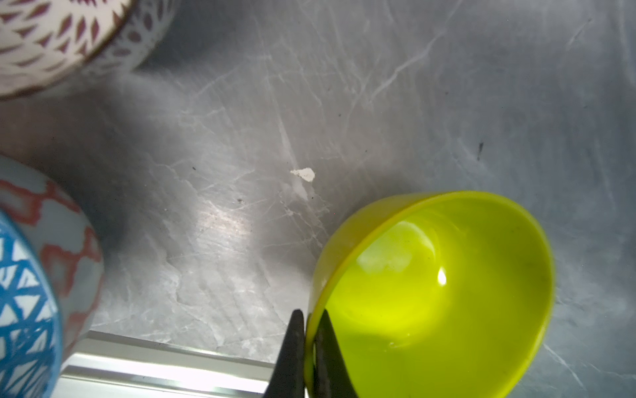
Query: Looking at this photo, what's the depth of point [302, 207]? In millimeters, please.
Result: About 130 millimeters.
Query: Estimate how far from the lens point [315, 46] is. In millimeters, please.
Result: About 114 millimeters.
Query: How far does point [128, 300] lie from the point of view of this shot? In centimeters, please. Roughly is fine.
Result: About 13 centimeters.
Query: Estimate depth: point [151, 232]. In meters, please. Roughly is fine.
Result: About 0.12 meters.
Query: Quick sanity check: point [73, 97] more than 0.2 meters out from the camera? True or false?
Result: False.
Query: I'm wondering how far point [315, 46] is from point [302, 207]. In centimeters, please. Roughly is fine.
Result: About 8 centimeters.
